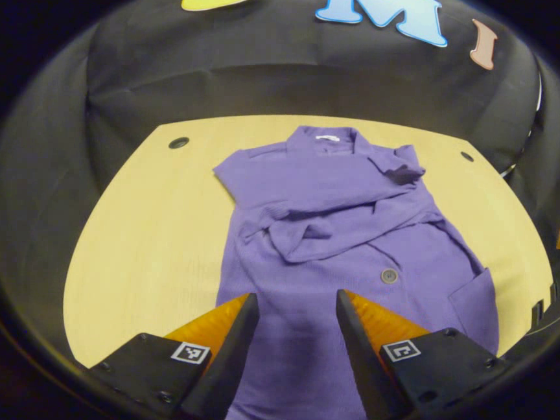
The z-distance from the camera to the yellow table seen at [141, 231] is 0.299 meters.
From where the picture was taken, the purple collared garment seen at [336, 231] is about 0.265 meters away.
For pixel [199, 229] versus pixel [384, 238], closer to the camera is pixel [384, 238].
In this image, the depth of pixel [182, 295] is roughly 0.224 meters.
As far as I can tell, pixel [416, 205] is 0.282 meters from the camera.
Of the two, pixel [233, 247] and pixel [201, 186], the one nearest the camera is pixel [233, 247].
The camera is separated from pixel [258, 238] by 0.263 meters.
A string stretched from the purple collared garment seen at [336, 231] to the yellow table seen at [141, 231] would measure 0.316 meters.
